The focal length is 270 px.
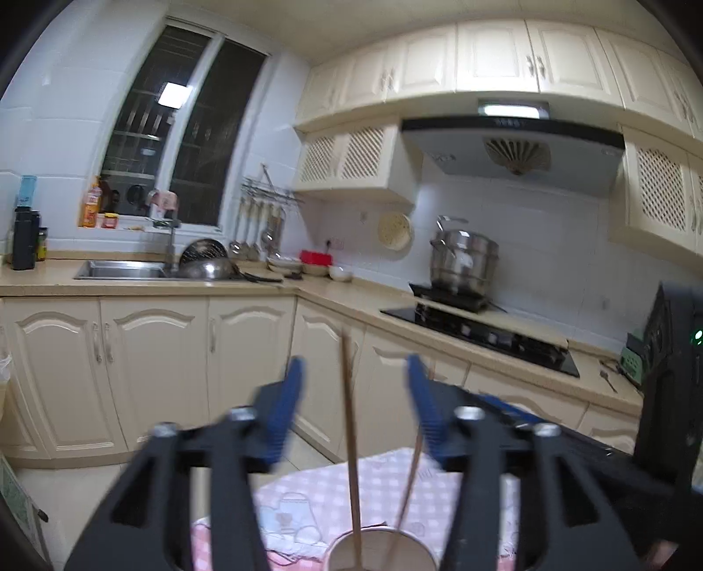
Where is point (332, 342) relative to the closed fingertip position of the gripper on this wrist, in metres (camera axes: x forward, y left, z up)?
(0.959, 0.087, -0.163)

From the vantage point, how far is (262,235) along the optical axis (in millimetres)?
1617

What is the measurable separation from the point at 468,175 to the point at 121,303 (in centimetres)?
163.2

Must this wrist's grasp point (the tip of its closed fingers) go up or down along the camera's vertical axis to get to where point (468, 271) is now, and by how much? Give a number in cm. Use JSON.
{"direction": "up", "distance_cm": 12.0}

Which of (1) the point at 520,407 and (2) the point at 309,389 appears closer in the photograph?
(1) the point at 520,407

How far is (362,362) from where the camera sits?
99.5cm

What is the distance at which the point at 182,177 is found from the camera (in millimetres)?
1203

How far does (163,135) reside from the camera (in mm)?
1021

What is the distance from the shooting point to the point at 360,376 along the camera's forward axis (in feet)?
3.29

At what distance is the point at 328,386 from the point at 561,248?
48.90 inches

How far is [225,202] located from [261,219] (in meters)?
0.26

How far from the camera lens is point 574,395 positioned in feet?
1.70

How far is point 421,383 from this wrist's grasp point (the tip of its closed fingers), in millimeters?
45

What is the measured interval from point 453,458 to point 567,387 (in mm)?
760

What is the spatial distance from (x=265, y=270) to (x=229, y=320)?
1.949 feet

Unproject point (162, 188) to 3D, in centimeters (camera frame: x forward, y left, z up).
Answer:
(112.6, 104.8, 57.8)

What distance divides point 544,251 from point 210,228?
5.895ft

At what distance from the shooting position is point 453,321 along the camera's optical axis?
0.93m

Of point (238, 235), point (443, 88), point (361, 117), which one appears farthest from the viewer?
point (238, 235)

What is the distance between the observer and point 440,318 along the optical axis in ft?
3.26

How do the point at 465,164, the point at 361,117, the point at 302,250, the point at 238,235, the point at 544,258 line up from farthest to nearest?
the point at 302,250 → the point at 238,235 → the point at 361,117 → the point at 465,164 → the point at 544,258

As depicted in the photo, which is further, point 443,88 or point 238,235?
point 238,235

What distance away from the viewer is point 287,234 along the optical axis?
1.77 meters

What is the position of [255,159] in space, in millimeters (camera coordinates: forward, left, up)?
(1437, 603, 825)

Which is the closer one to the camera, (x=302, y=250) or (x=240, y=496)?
(x=240, y=496)

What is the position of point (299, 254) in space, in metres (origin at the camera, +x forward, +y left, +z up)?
(1.886, 0.389, 0.278)

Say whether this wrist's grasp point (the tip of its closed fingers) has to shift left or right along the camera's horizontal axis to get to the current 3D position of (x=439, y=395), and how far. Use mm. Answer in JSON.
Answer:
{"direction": "right", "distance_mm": 29}
